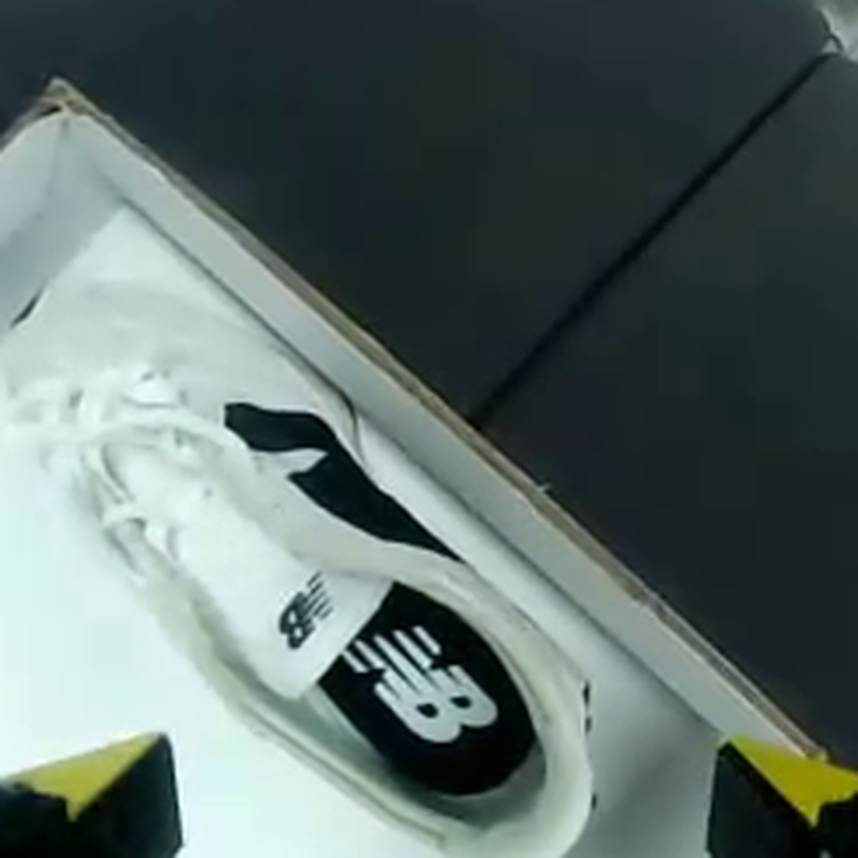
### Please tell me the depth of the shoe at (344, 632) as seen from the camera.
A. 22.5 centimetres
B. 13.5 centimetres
A

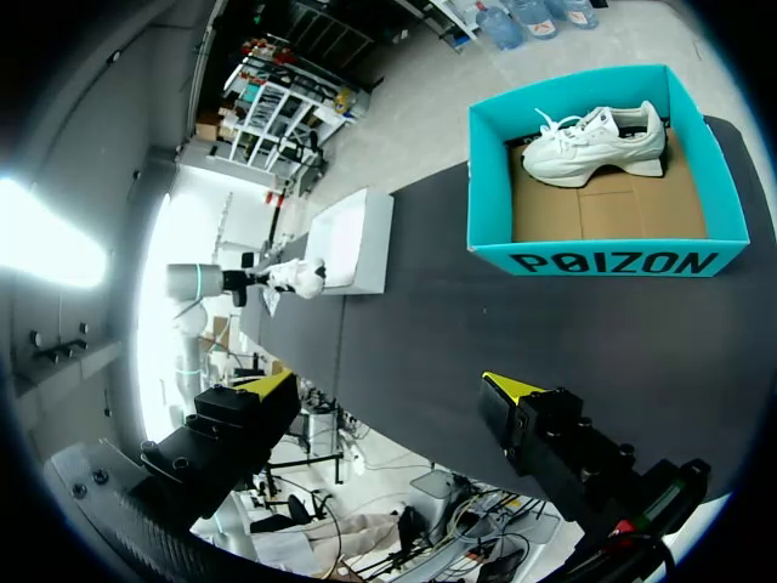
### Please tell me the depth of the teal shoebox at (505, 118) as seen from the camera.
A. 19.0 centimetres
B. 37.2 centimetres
B

